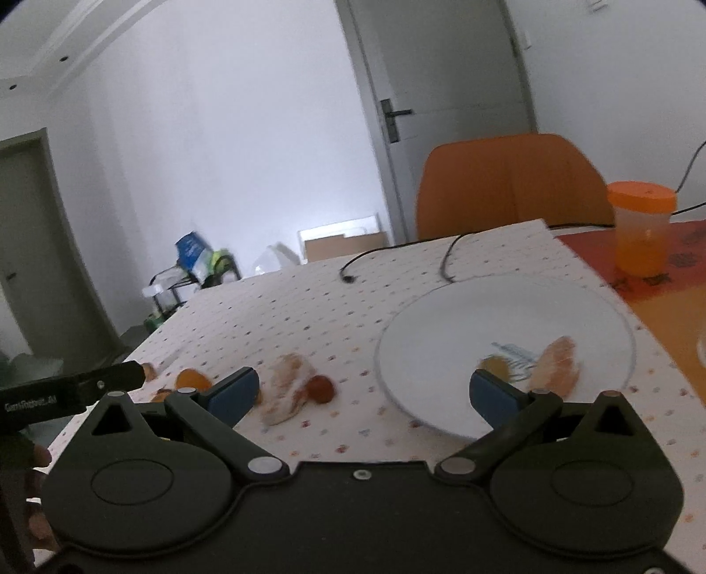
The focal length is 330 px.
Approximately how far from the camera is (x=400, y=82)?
1421mm

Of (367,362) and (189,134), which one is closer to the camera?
(367,362)

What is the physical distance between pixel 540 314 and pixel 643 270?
19.3 centimetres

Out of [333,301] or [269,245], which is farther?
[269,245]

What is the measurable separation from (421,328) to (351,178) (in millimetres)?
1546

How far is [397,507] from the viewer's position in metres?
0.047

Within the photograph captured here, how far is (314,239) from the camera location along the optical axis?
181.3 cm

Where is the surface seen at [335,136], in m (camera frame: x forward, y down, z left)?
(1.603, -0.824, 0.148)

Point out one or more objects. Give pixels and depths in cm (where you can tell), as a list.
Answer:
- small brownish round fruit (494,365)
- orange-pink segment (557,365): 20.7 cm
- white plate (463,318): 30.6 cm

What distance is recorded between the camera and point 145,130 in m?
1.640

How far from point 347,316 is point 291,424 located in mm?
171

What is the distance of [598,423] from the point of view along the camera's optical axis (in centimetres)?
6.2

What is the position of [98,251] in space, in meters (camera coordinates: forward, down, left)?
(2.082, -0.350, 2.222)

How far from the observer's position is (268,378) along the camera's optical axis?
32.4 cm

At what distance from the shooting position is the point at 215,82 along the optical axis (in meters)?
1.497

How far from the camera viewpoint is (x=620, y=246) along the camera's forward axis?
1.077 feet

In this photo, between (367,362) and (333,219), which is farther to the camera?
(333,219)

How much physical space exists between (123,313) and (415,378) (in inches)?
117.95
